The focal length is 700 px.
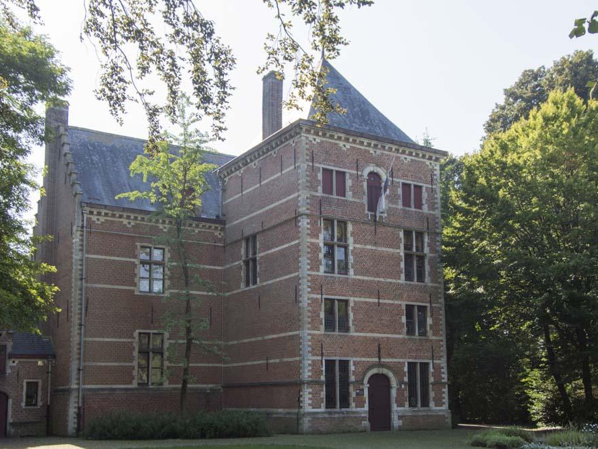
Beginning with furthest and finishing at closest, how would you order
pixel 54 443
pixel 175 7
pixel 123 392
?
pixel 123 392 > pixel 54 443 > pixel 175 7

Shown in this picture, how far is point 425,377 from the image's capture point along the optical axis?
23984 mm

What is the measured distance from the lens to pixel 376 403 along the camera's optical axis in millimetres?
22661

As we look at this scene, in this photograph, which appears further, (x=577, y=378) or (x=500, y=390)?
(x=500, y=390)

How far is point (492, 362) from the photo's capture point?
949 inches

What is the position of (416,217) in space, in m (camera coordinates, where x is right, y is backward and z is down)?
(4.22, -24.97, -0.27)

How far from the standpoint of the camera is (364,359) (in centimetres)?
2260

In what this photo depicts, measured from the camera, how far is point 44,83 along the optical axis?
2036 centimetres

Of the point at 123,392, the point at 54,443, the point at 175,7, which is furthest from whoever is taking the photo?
the point at 123,392

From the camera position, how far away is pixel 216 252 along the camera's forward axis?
27.5 m

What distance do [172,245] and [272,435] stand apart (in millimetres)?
6802

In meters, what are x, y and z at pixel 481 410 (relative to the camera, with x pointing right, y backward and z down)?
(7.57, -28.90, 7.74)

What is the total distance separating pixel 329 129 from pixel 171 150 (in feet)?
32.1

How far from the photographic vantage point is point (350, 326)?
22577 millimetres

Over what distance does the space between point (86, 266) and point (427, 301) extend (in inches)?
473

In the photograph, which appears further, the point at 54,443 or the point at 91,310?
the point at 91,310

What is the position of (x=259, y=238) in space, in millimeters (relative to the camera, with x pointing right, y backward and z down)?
(-1422, -25033, 506)

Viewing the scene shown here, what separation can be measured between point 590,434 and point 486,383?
34.2ft

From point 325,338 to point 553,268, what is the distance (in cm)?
721

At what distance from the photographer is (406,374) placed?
76.6 ft

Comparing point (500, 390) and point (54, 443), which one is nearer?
point (54, 443)

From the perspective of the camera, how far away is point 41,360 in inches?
992

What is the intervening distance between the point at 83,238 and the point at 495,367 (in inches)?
596
